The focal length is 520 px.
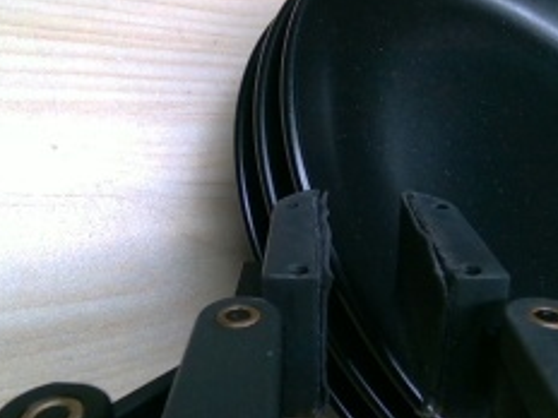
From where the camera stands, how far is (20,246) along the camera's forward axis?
137 millimetres

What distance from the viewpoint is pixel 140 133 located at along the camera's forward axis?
0.165m

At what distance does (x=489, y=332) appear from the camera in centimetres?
7.5

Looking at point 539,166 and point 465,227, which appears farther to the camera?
point 539,166

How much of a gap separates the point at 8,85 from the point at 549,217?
18.8 centimetres

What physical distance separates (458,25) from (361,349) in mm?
162

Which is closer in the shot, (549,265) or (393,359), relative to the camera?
(393,359)

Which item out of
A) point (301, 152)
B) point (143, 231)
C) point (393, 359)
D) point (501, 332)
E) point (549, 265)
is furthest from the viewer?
point (549, 265)

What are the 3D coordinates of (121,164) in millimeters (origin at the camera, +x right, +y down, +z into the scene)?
(-46, -13, 158)

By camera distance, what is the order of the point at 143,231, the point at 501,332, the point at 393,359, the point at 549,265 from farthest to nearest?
the point at 549,265, the point at 143,231, the point at 393,359, the point at 501,332

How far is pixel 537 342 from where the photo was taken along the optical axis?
0.207 feet

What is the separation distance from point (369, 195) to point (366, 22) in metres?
0.065

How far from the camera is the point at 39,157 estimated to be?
0.149 metres

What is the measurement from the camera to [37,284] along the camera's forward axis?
0.441ft

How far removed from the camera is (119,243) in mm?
147

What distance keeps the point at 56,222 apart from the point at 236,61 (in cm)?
8.8

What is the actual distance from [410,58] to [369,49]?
0.021m

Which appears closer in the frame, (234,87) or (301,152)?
(301,152)

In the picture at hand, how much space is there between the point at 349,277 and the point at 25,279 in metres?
0.085

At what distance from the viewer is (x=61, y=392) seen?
0.062 m

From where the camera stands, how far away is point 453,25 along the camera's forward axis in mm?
207

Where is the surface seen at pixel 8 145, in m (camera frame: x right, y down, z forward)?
(-0.073, -0.017, 0.147)

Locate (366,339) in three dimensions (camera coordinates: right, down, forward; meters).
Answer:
(0.016, 0.024, 0.093)
